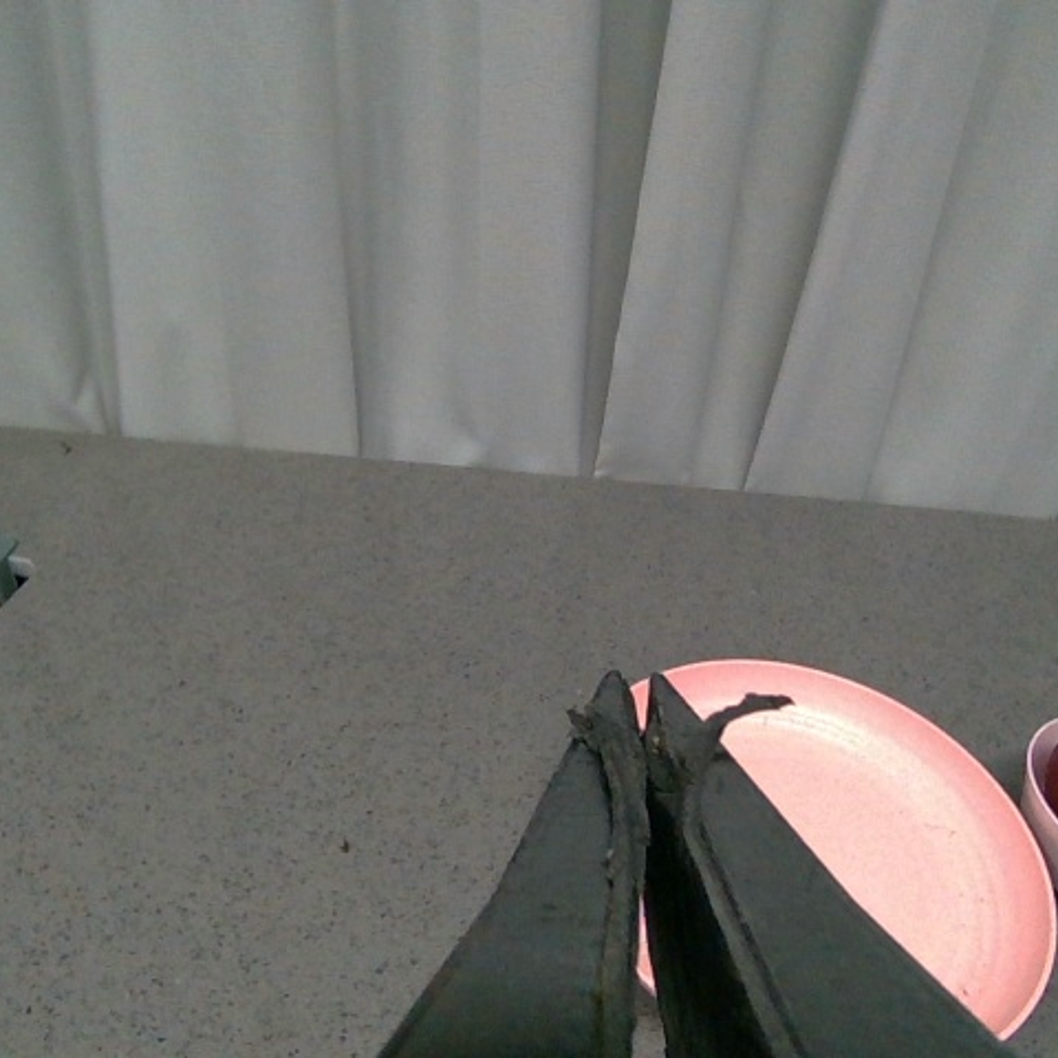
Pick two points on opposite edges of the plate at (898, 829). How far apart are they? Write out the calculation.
Real size: about 20.3 cm
Edges: (746, 660), (1053, 967)
Size in the image = sqrt((1053 - 746)^2 + (967 - 660)^2) = 434 px
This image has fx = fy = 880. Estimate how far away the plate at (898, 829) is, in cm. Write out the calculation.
Depth = focal length * real size / size in the image = 880 * 20.3 / 434 = 41.2 cm
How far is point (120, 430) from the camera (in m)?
0.756
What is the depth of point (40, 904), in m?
0.384
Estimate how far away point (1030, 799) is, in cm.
42.2
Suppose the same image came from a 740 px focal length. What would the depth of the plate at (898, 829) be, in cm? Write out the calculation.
Depth = focal length * real size / size in the image = 740 * 20.3 / 434 = 34.6 cm
